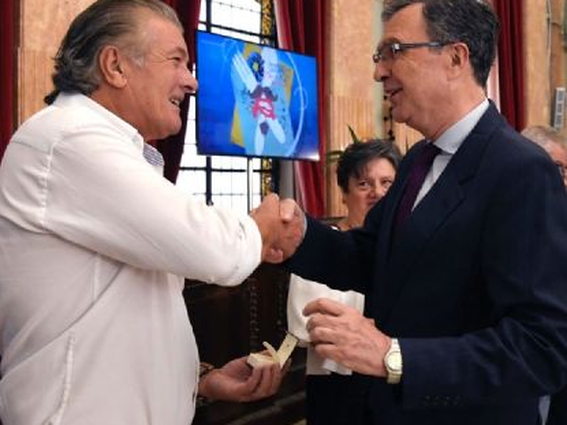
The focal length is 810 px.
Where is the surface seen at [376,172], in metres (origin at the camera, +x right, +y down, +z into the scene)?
(0.36, -0.15, 3.15)

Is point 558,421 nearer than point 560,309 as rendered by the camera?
No

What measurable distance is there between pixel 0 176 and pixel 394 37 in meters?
0.80

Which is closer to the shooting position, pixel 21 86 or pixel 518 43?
pixel 21 86

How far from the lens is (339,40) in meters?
6.58

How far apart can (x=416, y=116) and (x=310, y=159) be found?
12.1 feet

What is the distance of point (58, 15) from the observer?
4.36 m

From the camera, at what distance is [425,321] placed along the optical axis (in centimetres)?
150

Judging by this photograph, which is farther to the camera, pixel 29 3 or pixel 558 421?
pixel 29 3

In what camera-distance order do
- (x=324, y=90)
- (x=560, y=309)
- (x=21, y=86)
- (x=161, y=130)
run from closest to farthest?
(x=560, y=309)
(x=161, y=130)
(x=21, y=86)
(x=324, y=90)

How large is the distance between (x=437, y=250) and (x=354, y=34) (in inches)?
216

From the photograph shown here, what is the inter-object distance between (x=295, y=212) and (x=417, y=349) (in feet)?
1.73

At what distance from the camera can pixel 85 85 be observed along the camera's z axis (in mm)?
1587

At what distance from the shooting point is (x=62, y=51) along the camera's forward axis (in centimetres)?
162

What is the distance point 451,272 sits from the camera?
146 centimetres

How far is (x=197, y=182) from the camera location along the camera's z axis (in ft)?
19.9

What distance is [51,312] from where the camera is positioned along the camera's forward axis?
57.3 inches

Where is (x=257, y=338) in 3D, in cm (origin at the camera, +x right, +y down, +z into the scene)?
(-14, 67, 434)

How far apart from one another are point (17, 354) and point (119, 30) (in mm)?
639

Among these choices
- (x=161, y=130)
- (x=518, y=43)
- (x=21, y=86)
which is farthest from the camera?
(x=518, y=43)

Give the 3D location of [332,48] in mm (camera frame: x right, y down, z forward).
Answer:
(396, -1320, 6506)

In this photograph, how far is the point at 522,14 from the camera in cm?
956

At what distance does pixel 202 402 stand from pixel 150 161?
8.23 feet
